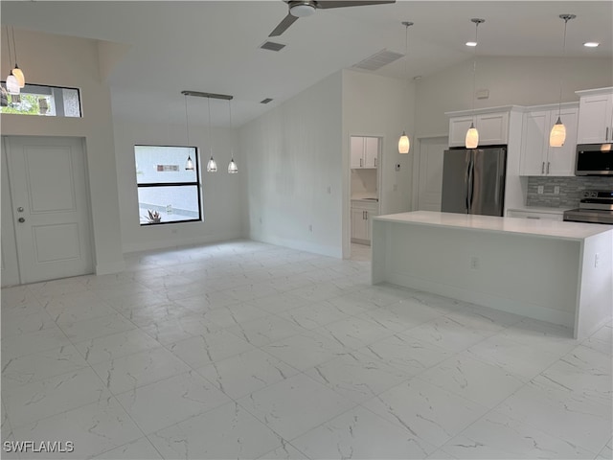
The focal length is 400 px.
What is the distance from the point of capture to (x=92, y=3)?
12.4 ft

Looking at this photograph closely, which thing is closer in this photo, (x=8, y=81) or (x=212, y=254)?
(x=8, y=81)

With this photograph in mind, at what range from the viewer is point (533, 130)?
582 centimetres

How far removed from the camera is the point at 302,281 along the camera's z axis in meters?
5.39

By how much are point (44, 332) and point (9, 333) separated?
1.07ft

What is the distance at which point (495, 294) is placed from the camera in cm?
418

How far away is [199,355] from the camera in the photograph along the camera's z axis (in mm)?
3254

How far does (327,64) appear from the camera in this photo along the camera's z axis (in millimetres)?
5926

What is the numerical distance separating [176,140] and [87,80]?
2.45 metres

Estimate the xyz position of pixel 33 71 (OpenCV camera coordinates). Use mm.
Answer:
(-3614, -2095, 5250)

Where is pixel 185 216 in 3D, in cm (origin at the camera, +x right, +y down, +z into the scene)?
(-258, -30, 845)

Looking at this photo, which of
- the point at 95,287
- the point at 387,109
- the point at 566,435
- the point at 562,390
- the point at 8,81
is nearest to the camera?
the point at 566,435

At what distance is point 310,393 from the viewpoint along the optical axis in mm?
2670

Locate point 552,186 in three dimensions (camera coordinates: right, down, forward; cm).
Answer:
(372, -66, 601)

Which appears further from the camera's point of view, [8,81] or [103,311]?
[103,311]

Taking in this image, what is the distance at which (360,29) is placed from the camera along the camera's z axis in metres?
4.96

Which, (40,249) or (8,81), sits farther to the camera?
(40,249)

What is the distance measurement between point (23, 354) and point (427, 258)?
13.7 ft

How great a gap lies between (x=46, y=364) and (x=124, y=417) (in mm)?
1180

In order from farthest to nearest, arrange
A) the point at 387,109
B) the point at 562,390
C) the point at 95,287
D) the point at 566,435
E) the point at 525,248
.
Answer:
the point at 387,109 > the point at 95,287 > the point at 525,248 > the point at 562,390 > the point at 566,435

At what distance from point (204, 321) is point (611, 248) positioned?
4008mm

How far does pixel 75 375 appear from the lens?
9.77 feet

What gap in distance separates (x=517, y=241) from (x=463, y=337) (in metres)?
1.21
